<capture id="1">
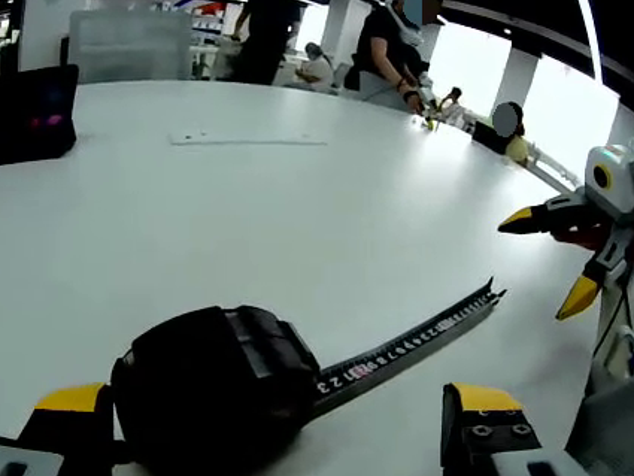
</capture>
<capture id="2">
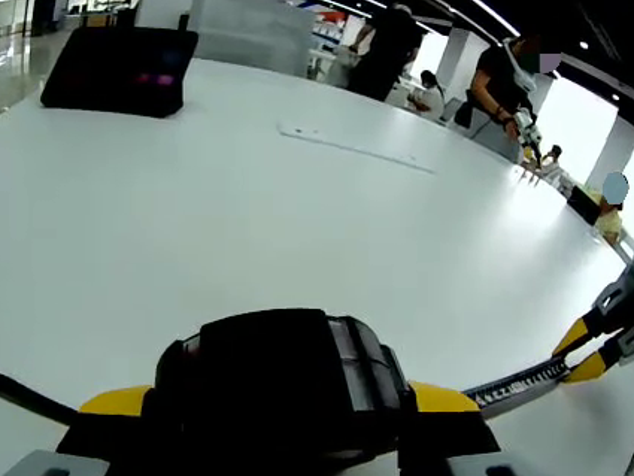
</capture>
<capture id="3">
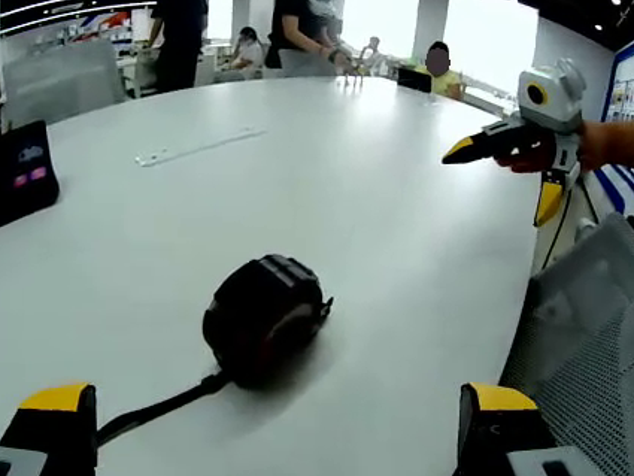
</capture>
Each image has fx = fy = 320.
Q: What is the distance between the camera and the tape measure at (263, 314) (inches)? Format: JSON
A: {"value_in": 7.1}
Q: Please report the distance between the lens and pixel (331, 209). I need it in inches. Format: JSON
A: {"value_in": 17.1}
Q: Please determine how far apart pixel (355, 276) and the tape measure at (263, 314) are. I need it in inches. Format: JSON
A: {"value_in": 6.6}
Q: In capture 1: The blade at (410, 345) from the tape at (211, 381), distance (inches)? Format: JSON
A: {"value_in": 6.9}
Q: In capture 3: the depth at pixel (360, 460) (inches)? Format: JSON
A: {"value_in": 7.0}
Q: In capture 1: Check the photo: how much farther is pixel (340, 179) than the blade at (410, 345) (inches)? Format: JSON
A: {"value_in": 9.7}
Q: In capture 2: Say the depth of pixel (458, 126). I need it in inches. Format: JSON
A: {"value_in": 56.3}
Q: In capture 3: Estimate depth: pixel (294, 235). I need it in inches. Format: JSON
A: {"value_in": 14.8}
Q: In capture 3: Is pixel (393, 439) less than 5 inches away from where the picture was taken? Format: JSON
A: {"value": false}
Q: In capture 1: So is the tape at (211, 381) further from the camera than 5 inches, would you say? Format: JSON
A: {"value": false}
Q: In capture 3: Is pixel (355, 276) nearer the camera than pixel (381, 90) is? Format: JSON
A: {"value": true}
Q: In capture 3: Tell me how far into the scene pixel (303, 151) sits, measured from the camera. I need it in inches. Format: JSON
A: {"value_in": 23.5}
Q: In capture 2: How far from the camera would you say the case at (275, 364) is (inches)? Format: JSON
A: {"value_in": 2.9}
